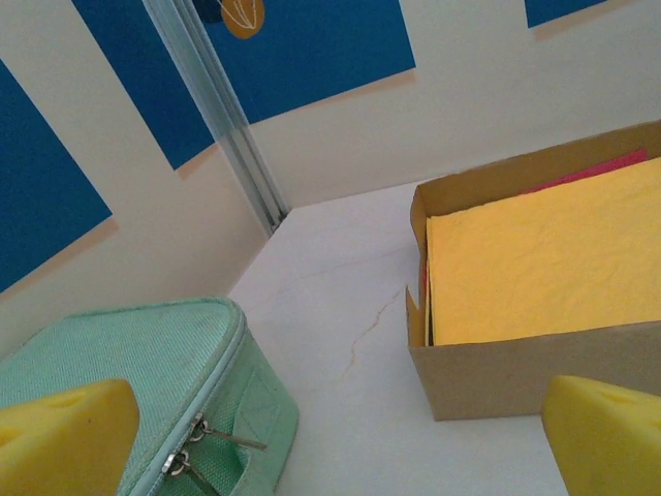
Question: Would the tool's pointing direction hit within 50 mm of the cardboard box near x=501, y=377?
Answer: no

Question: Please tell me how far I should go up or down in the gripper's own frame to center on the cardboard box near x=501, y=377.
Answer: You'd move 7.3 cm down.

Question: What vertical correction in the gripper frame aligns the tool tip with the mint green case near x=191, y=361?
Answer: Move the gripper 7.1 cm down.

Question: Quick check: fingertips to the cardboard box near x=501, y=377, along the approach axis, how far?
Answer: 8.4 cm forward.

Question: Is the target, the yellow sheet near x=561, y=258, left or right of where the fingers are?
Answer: For the yellow sheet near x=561, y=258, it's right.

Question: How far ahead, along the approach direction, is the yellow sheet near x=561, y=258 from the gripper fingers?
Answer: About 17.6 cm.

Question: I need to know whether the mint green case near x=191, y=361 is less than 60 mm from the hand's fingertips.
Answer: no

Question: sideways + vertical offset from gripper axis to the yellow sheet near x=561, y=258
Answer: Go 15.4 cm right and 5.4 cm down.

